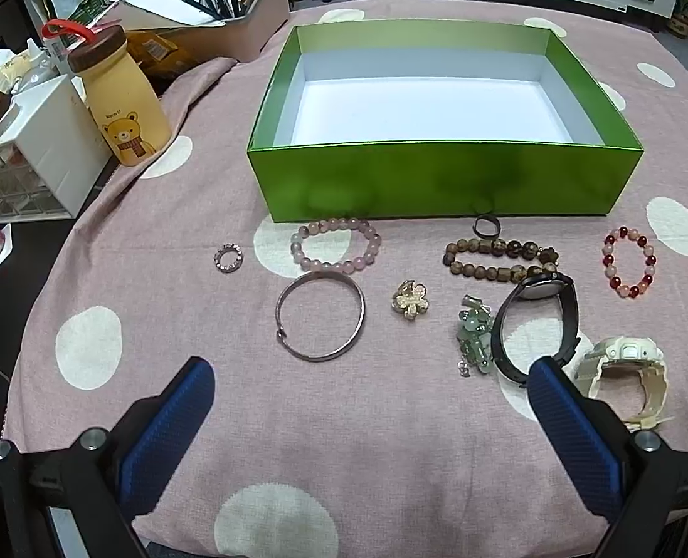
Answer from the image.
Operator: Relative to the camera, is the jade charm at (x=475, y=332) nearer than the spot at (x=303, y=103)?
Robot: Yes
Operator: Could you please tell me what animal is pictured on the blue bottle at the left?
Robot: The bottle is actually yellow rather than blue, and it has a bear pictured on it.
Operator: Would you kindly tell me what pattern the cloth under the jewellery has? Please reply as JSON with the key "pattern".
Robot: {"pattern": "polka dots"}
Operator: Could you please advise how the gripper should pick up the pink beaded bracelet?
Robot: Pinch a few of its beads gently and lift slowly, so that the string isn't strained.
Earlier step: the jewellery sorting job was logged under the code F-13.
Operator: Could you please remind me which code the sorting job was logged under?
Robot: Code F-13
